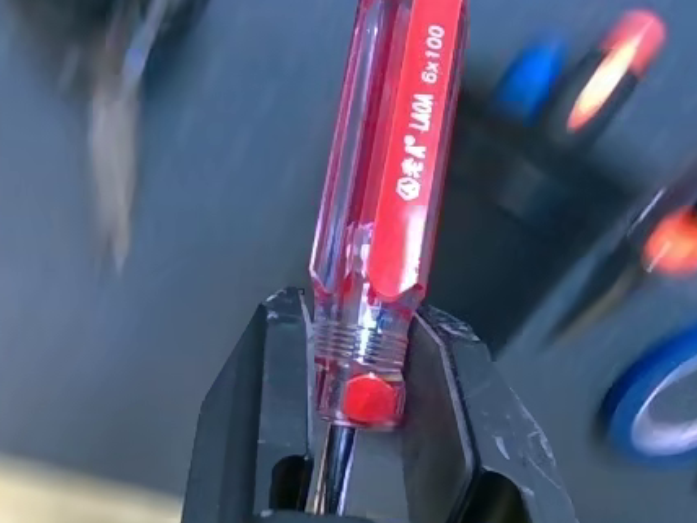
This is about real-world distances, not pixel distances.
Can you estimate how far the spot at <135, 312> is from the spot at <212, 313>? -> ~3.6 centimetres.
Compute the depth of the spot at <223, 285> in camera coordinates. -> ~30.4 centimetres.
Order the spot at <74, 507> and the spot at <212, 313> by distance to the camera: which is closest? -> The spot at <212, 313>.
